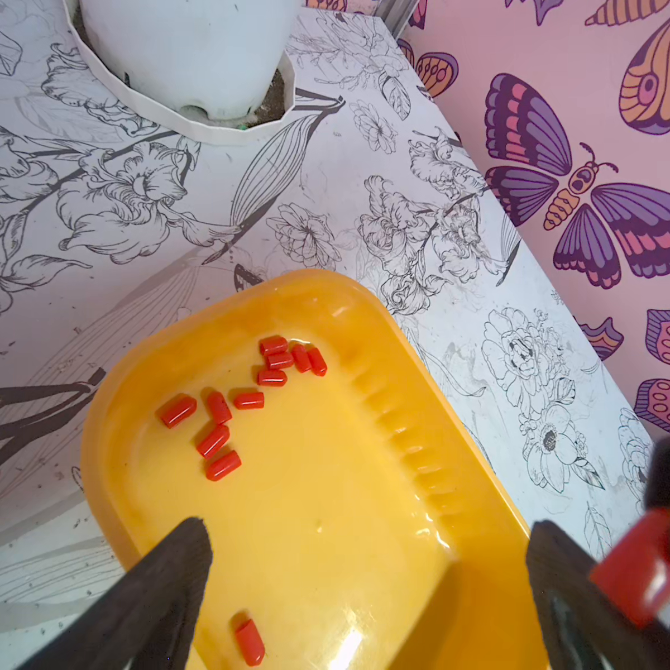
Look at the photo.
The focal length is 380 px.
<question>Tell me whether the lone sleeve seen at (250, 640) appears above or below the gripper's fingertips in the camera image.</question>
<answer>Below.</answer>
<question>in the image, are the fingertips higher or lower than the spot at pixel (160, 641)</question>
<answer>Higher.</answer>
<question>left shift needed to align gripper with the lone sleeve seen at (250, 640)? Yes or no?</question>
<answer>Yes.</answer>
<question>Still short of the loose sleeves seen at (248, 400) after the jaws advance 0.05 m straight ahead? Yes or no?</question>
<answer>Yes.</answer>
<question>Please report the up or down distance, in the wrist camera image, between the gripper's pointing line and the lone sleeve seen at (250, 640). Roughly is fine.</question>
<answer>Down by 0.13 m.</answer>
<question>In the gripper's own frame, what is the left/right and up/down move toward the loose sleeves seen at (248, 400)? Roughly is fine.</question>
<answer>Left by 0.07 m, down by 0.05 m.</answer>
